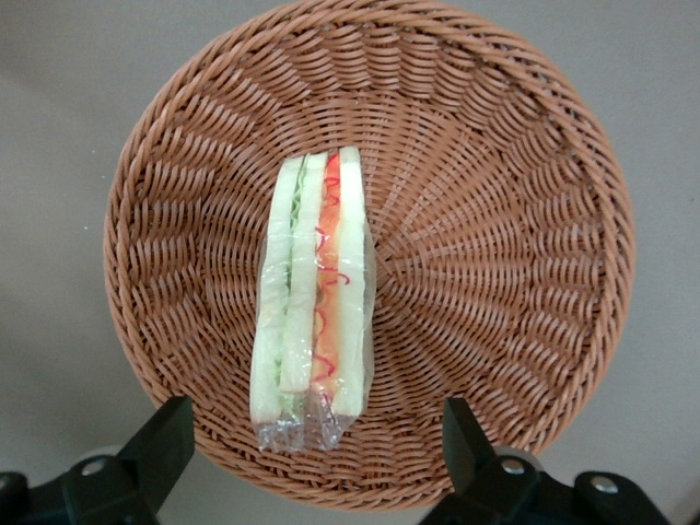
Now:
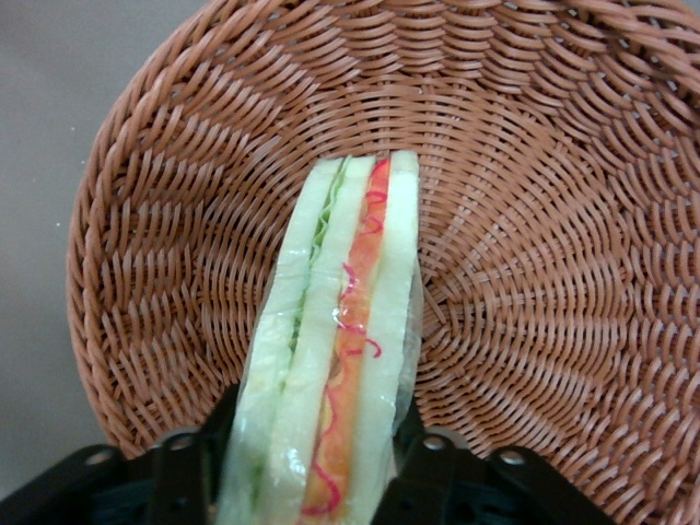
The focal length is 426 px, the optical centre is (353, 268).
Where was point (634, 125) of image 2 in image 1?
[506, 115]
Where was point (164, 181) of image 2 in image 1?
[171, 183]
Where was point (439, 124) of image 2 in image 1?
[372, 125]
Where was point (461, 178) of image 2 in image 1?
[392, 164]
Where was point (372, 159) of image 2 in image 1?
[325, 154]
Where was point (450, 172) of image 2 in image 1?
[383, 160]
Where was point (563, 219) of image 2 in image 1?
[471, 188]
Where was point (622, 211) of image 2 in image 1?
[516, 179]
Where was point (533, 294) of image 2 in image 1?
[454, 246]
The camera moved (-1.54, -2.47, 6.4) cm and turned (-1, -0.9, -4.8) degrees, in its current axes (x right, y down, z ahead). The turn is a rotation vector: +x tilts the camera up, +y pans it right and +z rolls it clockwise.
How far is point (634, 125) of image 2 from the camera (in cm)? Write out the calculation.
Match in image 1: (506, 115)
Lens distortion: small
With the camera's turn undone = (506, 115) rotated by (1, 0.9, 4.8) degrees = (527, 119)
Shift in x = 527 - 634 = -107 px
Pixels from centre = 527 - 353 = 174 px
Depth = (focal length * move right - pixels from centre * move ahead) / shift = (426 * (-1.54) - 174 * 6.4) / (-107) = (-656.04 - 1113.6) / (-107) = -1769.64 / (-107) = 16.5 cm
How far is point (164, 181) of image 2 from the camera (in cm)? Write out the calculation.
Match in image 1: (171, 183)
Lens distortion: small
With the camera's turn undone = (171, 183) rotated by (1, 0.9, 4.8) degrees = (186, 161)
Shift in x = 186 - 164 = 22 px
Pixels from centre = 186 - 353 = -167 px
Depth = (focal length * move right - pixels from centre * move ahead) / shift = (426 * (-1.54) - (-167) * 6.4) / 22 = (-656.04 - (-1068.8)) / 22 = 412.76 / 22 = 18.8 cm
